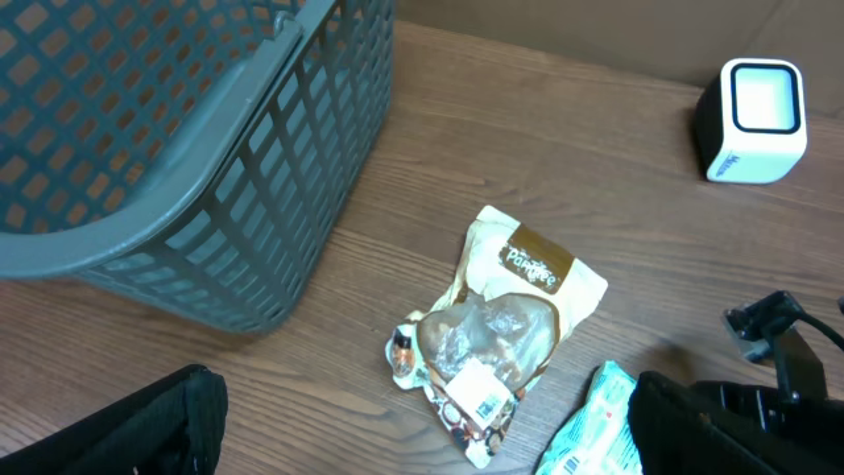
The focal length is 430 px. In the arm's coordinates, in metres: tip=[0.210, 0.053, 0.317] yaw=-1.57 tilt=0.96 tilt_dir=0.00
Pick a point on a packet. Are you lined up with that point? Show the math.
Packet: at (467, 350)
Where the gripper would land if it went straight down: (418, 454)
Error right in the picture ~ 0.043 m
Error up in the picture ~ 0.083 m
Picture right, in the arm's axes = (cos(yaw), sin(yaw)) = (cos(-1.57), sin(-1.57)) = (0.001, -1.000)
Picture up, in the arm's axes = (-sin(yaw), cos(yaw)) = (1.000, 0.001)
Move = error right * picture right + error up * picture up = 0.043 * (0.001, -1.000) + 0.083 * (1.000, 0.001) = (0.083, -0.043) m
Goal = tip + move = (0.210, 0.053) + (0.083, -0.043) = (0.293, 0.010) m
Distance to move = sqrt(0.083**2 + (-0.043)**2) = 0.093 m
Lined up (within 0.02 m)? 0.093 >= 0.02, so no
